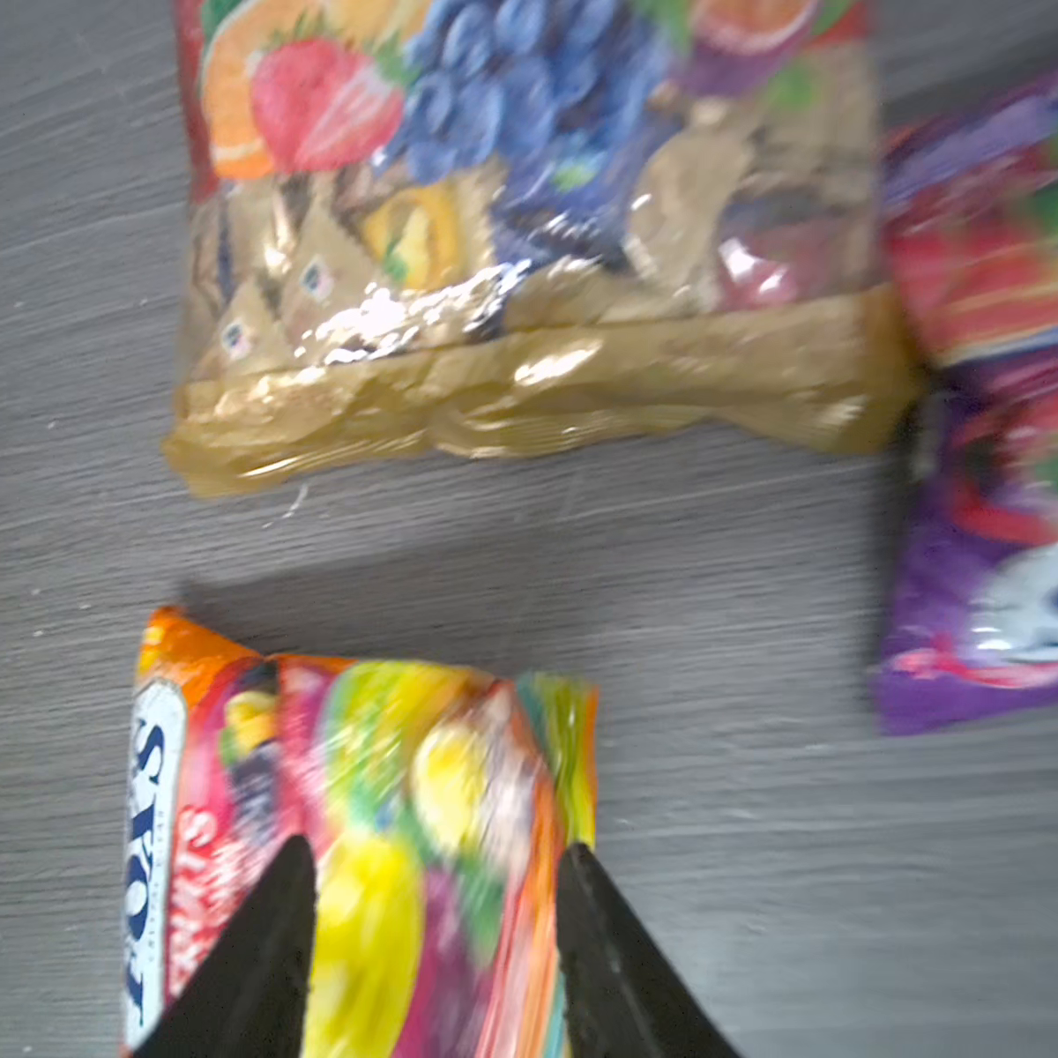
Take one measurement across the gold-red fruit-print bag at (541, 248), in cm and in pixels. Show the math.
Real span: about 18.0 cm
Opposite edges: (191, 248), (879, 248)
Span in pixels = 879 - 191 = 688 px
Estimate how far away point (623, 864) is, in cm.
17.1
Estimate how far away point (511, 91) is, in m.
0.137
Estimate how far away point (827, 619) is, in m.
0.163
